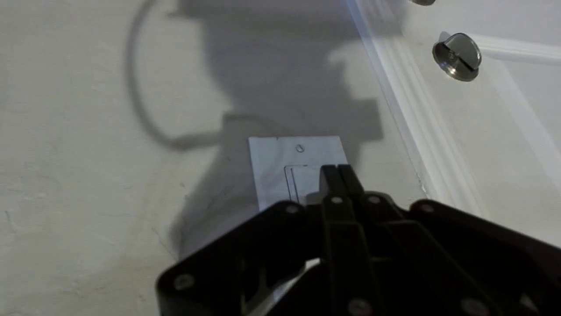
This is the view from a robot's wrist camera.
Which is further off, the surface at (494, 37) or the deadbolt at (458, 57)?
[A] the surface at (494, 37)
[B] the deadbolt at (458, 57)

A

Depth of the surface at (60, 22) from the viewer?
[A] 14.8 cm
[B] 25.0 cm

B

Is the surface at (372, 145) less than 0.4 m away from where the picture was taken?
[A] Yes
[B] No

A

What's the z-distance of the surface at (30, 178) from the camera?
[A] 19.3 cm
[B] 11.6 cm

A

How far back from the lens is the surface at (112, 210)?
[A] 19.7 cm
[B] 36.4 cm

A

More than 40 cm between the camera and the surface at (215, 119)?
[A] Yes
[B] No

B

